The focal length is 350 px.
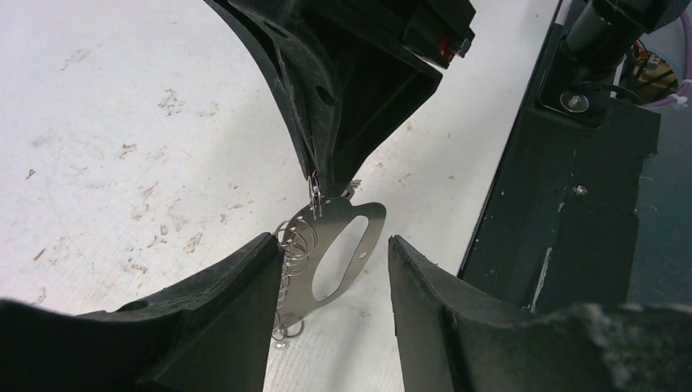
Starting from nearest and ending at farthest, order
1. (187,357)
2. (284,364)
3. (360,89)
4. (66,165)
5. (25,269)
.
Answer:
(187,357) < (360,89) < (284,364) < (25,269) < (66,165)

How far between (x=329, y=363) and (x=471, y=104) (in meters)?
0.30

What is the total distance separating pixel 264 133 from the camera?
373 millimetres

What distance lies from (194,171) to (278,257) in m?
0.25

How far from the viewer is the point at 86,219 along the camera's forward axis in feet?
1.09

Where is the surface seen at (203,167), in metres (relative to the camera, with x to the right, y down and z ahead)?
(-0.142, -0.034, 0.356)

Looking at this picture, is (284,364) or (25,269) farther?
(25,269)

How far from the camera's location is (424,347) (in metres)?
0.08

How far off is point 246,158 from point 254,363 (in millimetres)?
279

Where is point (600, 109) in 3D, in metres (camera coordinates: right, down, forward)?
(0.278, -0.099, 0.380)

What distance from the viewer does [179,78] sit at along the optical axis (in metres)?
0.40

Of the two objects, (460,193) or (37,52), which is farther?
(37,52)

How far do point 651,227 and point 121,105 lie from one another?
55.7cm

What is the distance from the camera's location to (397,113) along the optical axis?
6.39 inches

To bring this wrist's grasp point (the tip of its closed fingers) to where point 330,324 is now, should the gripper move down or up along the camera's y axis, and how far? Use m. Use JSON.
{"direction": "down", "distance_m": 0.087}

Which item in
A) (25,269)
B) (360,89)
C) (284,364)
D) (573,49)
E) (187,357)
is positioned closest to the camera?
(187,357)

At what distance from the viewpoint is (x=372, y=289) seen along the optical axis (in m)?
0.31

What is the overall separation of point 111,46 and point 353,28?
1.506 ft

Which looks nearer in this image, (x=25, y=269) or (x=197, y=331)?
(x=197, y=331)

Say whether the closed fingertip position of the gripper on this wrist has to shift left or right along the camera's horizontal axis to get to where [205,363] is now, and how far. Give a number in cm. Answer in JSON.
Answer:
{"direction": "left", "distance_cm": 2.3}

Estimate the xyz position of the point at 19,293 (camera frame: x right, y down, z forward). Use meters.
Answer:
(-0.284, 0.081, 0.305)

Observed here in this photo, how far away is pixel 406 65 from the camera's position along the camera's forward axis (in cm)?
13.8

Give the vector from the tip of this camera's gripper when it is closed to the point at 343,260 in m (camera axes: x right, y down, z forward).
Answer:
(0.004, 0.037, 0.168)

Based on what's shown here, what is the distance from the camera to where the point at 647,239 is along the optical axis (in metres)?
0.33

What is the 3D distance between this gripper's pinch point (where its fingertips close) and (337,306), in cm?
16.8

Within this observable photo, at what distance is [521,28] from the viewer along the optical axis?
438 mm

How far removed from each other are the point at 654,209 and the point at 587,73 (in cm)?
16.4
